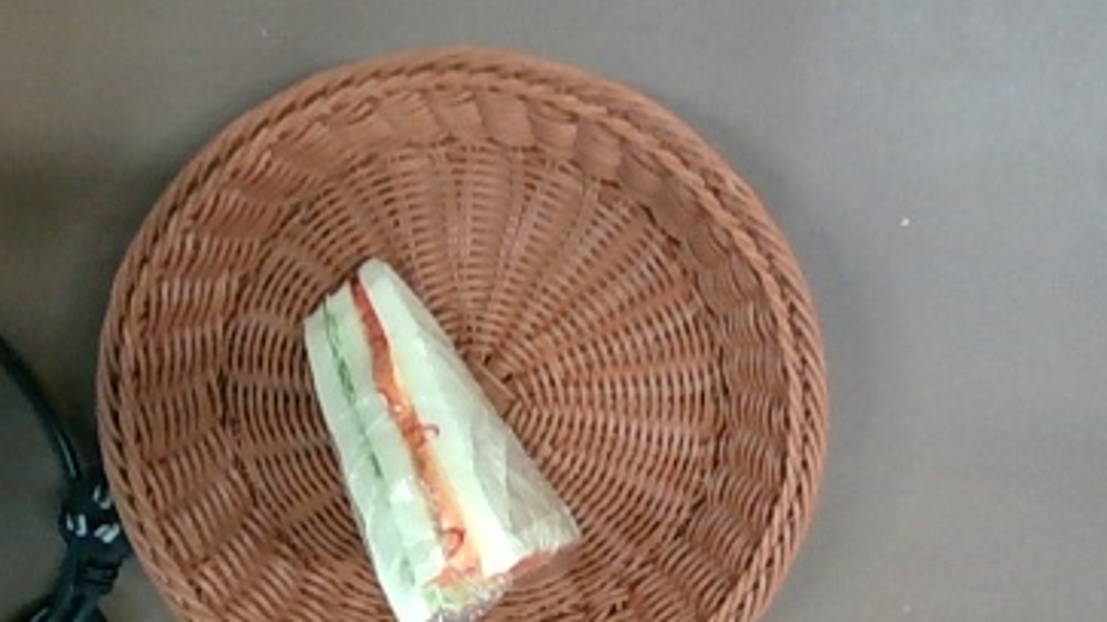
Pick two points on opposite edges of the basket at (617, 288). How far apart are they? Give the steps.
Actual size ≈ 29.0 cm
Edge pixels: (102, 400), (824, 400)
Size in pixels = 824 - 102 = 722 px
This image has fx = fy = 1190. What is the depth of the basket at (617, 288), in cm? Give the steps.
Depth = focal length × actual size / size in pixels = 1190 × 29.0 / 722 = 47.8 cm
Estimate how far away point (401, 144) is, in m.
0.495
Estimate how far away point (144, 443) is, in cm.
48.5
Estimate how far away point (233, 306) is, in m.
0.510
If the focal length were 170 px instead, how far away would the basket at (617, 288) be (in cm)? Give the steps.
Depth = focal length × actual size / size in pixels = 170 × 29.0 / 722 = 6.8 cm
